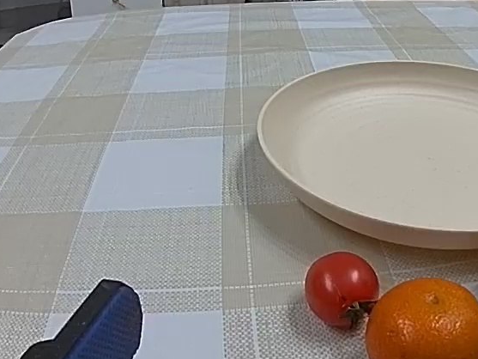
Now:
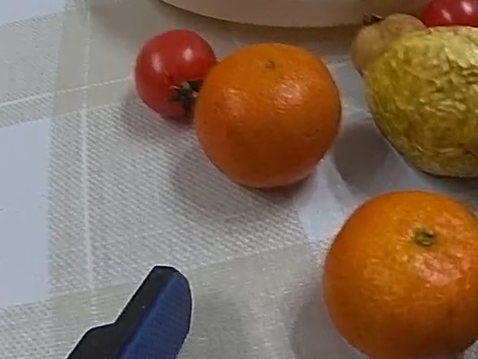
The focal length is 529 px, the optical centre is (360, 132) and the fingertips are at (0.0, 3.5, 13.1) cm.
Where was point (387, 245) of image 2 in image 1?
out of view
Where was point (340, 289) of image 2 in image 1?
out of view
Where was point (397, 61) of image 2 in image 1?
out of view
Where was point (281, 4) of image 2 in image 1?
[430, 233]
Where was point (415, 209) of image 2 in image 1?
out of view
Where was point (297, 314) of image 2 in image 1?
out of view
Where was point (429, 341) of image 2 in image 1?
out of view
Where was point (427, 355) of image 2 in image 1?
out of view
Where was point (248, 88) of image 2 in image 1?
[419, 321]
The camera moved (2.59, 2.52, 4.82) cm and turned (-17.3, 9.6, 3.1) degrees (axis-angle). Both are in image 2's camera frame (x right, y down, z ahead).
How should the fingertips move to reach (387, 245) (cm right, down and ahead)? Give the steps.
Match in image 1: out of view, so can't triangulate
Depth by eye ≈ 13.1 cm
Right of the camera = (x - centre x) · depth / focal length = (387 - 360) · 13.1 / 529 = 0.7 cm
Down from the camera = (y - centre y) · depth / focal length = (245 - 132) · 13.1 / 529 = 2.8 cm
From the fingertips = (right, down, depth) - fingertips = (0.7, 2.8, 13.1) - (0.0, 3.5, 13.1) = (0.7, -0.7, 0.0) cm
If I closed now, would that point be between the fingertips? yes
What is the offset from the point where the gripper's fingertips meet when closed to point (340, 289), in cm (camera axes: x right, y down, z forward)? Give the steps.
Match in image 1: out of view, so can't triangulate
Depth by eye ≈ 13.2 cm
Right of the camera = (x - centre x) · depth / focal length = (340 - 360) · 13.2 / 529 = -0.5 cm
Down from the camera = (y - centre y) · depth / focal length = (289 - 132) · 13.2 / 529 = 3.9 cm
From the fingertips = (right, down, depth) - fingertips = (-0.5, 3.9, 13.2) - (0.0, 3.5, 13.1) = (-0.5, 0.4, 0.1) cm
If I closed now, would that point be between the fingertips? yes
